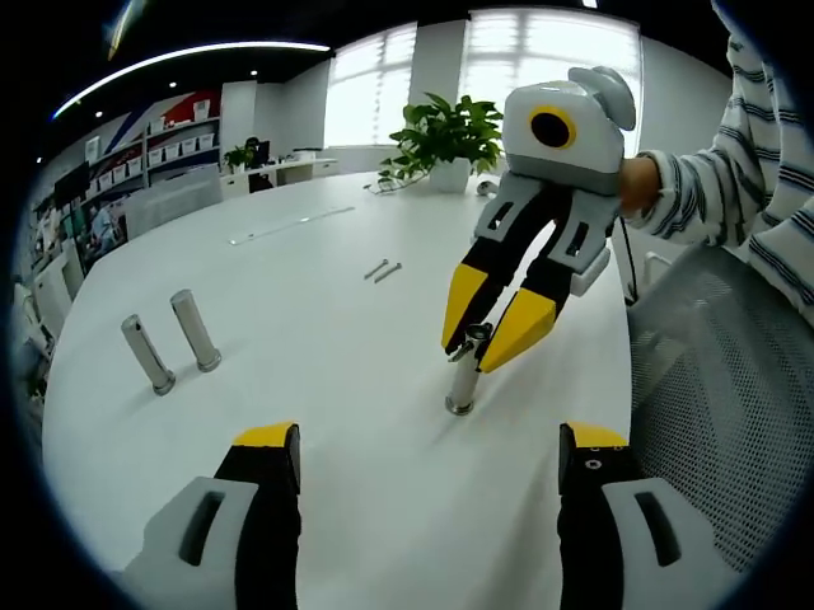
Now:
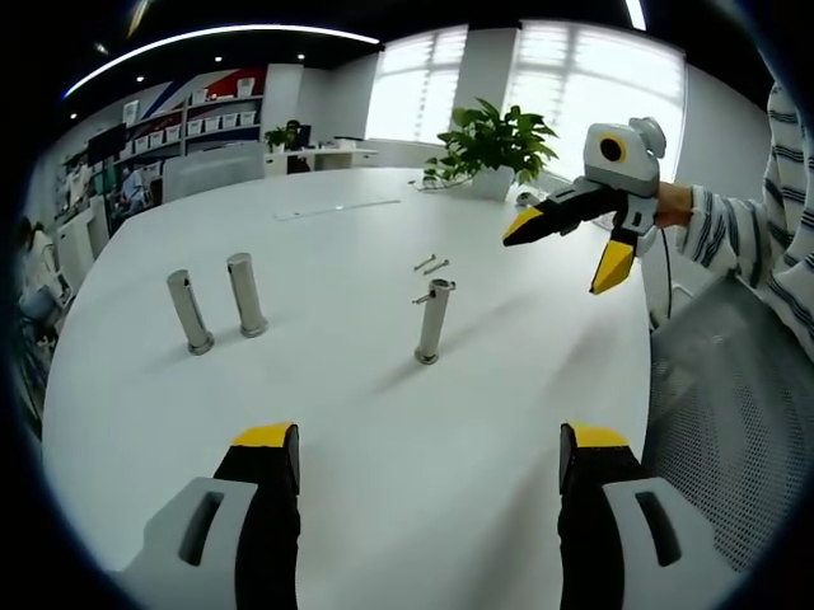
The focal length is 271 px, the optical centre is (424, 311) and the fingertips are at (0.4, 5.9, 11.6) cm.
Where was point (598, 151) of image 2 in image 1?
[529, 135]
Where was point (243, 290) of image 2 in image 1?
[190, 326]
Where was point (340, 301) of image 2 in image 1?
[290, 323]
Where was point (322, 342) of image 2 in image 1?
[273, 368]
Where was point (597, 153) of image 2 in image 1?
[527, 137]
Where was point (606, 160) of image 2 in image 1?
[544, 147]
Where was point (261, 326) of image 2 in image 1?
[215, 358]
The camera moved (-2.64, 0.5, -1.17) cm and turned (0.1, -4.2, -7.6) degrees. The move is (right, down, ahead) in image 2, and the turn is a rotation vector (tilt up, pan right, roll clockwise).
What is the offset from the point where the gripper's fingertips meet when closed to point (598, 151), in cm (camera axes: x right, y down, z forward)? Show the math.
Match in image 1: (529, 135)
Lens distortion: too large to triangulate
Depth by eye ≈ 17.8 cm
Right of the camera ≈ 16.0 cm
Down from the camera ≈ -14.7 cm
From the fingertips = (right, down, depth) − fingertips = (16.0, -14.7, 17.8) − (0.4, 5.9, 11.6) = (15.6, -20.6, 6.2) cm
Would the fingertips close on that exact spot? no
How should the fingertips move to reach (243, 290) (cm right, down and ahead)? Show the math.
Match in image 1: (190, 326)
Lens distortion: too large to triangulate
Depth by eye ≈ 16.6 cm
Right of the camera ≈ -13.3 cm
Down from the camera ≈ -1.5 cm
From the fingertips = (right, down, depth) − fingertips = (-13.3, -1.5, 16.6) − (0.4, 5.9, 11.6) = (-13.7, -7.4, 5.0) cm
Would the fingertips close on that exact spot? no
